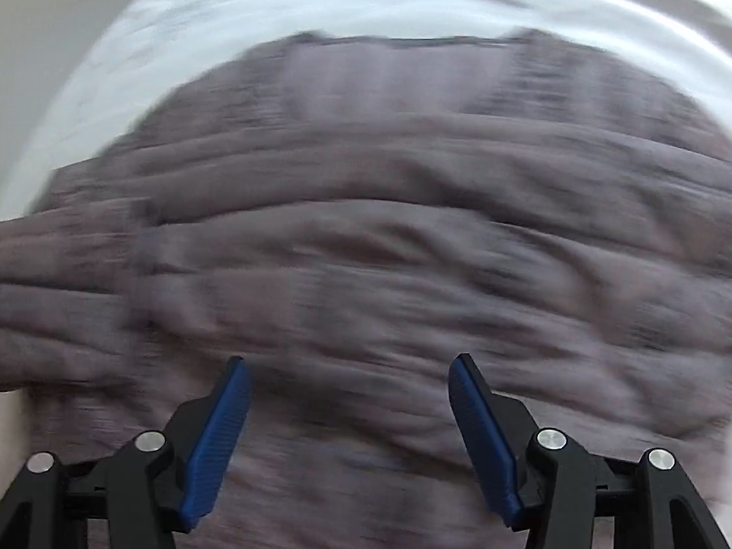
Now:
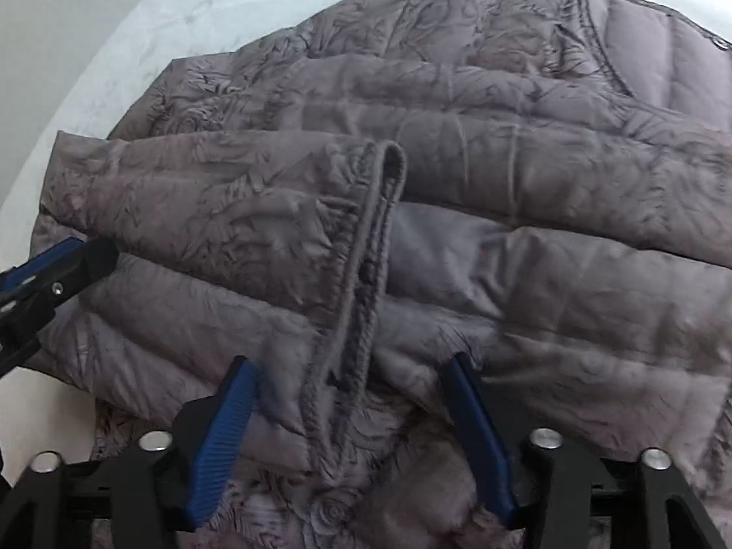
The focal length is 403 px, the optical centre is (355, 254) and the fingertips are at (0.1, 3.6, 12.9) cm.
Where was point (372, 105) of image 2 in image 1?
[144, 177]
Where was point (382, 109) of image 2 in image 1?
[147, 174]
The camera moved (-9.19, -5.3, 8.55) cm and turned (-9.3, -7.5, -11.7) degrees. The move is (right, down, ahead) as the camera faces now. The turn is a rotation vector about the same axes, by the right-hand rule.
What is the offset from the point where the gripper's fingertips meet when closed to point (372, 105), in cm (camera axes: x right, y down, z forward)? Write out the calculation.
In image 1: (144, 177)
Lens distortion: too large to triangulate
Depth ~ 14.1 cm
Right of the camera ~ 0.6 cm
Down from the camera ~ -5.5 cm
Offset = (right, down, depth) - fingertips = (0.6, -5.5, 14.1) - (0.1, 3.6, 12.9) = (0.5, -9.1, 1.2) cm
Between the fingers? no
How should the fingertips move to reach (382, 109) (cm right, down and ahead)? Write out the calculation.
In image 1: (147, 174)
Lens distortion: too large to triangulate
Depth ~ 13.8 cm
Right of the camera ~ 1.0 cm
Down from the camera ~ -5.2 cm
Offset = (right, down, depth) - fingertips = (1.0, -5.2, 13.8) - (0.1, 3.6, 12.9) = (0.9, -8.8, 0.9) cm
Between the fingers? no
